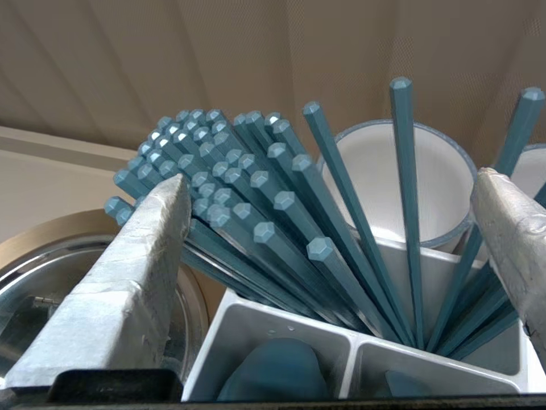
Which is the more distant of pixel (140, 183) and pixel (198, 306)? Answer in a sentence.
Out of pixel (140, 183) and pixel (198, 306), the one further from the camera is pixel (198, 306).

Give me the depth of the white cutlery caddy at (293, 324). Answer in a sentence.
The white cutlery caddy at (293, 324) has a depth from the camera of 0.173m.

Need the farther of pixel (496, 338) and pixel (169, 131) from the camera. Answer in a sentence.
Of the pair pixel (496, 338) and pixel (169, 131), the one farther out is pixel (496, 338).

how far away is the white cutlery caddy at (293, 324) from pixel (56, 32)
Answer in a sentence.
Pixel (56, 32) and the white cutlery caddy at (293, 324) are 0.302m apart.

